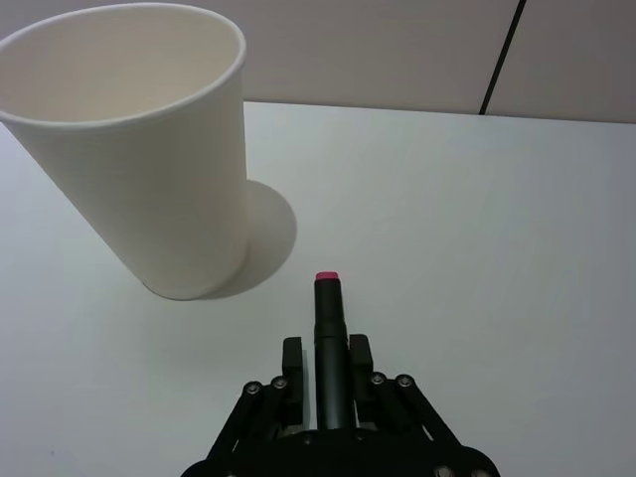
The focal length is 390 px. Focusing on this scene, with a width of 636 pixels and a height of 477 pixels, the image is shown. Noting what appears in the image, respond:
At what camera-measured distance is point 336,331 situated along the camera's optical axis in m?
0.16

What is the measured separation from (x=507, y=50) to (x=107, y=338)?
1.014ft

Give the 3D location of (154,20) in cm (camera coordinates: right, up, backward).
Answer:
(-7.0, 9.5, -16.9)

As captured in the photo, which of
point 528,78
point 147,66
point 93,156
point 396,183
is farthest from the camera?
point 528,78

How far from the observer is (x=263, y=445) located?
110 mm

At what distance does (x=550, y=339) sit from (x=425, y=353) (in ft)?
0.20

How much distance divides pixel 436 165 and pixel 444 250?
2.96 inches

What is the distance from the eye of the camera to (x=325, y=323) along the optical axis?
16.6 cm

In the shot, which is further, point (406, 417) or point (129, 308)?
point (129, 308)

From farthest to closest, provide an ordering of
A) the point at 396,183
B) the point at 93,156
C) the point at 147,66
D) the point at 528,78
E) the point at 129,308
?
the point at 528,78 → the point at 396,183 → the point at 129,308 → the point at 147,66 → the point at 93,156

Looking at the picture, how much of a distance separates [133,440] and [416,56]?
289mm

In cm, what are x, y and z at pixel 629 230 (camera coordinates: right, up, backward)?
(18.3, 0.5, -22.6)

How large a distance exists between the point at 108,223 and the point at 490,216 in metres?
0.20

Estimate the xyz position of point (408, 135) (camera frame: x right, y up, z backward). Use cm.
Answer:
(7.0, 7.7, -29.2)

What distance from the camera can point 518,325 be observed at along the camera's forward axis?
7.54 inches

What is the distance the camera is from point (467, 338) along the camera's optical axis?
188mm

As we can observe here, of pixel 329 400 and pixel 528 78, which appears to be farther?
pixel 528 78

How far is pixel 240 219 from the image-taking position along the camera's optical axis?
0.19m

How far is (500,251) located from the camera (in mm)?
219

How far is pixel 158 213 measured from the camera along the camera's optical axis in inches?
5.69

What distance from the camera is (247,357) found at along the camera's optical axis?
18.5cm

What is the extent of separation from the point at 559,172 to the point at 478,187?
0.196ft

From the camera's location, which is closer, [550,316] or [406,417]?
[406,417]
